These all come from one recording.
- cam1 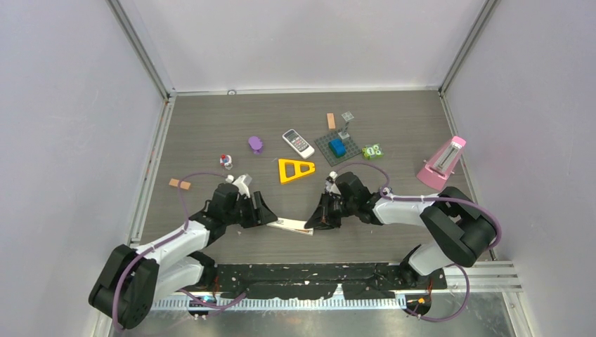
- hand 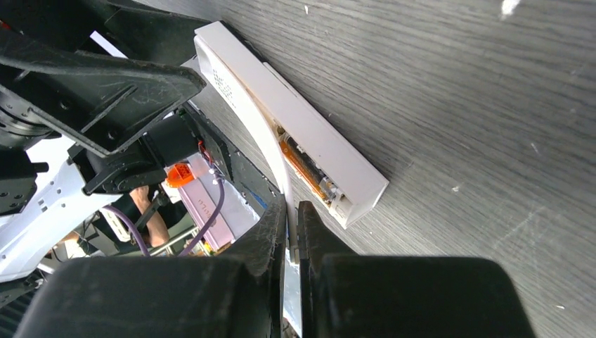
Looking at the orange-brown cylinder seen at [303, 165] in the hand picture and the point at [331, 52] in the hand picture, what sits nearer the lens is the point at [331, 52] in the hand picture.
